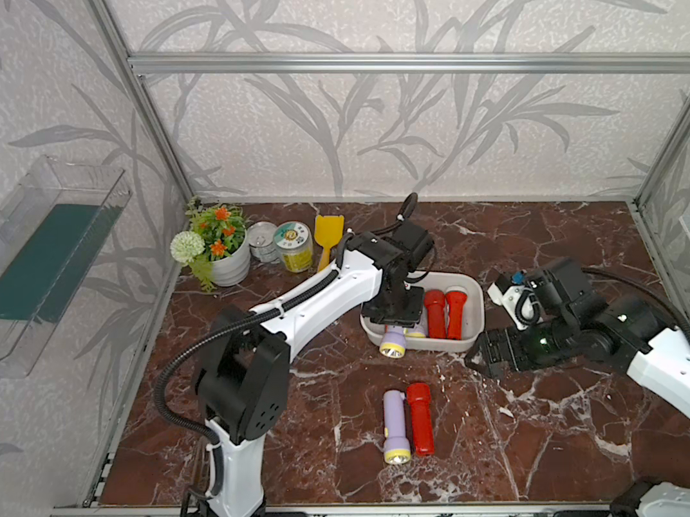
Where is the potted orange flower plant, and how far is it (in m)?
(215, 246), 0.969 m
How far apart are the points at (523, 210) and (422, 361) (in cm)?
49.7
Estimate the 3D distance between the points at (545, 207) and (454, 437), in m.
0.642
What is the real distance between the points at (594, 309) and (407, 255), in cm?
26.7
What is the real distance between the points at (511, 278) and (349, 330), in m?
0.412
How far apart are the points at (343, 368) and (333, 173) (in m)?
0.510
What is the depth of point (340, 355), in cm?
95.9
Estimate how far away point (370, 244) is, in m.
0.660
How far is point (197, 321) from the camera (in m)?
1.014
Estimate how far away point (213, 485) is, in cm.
60.5
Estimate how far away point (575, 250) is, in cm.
115.7
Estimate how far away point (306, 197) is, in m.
1.269
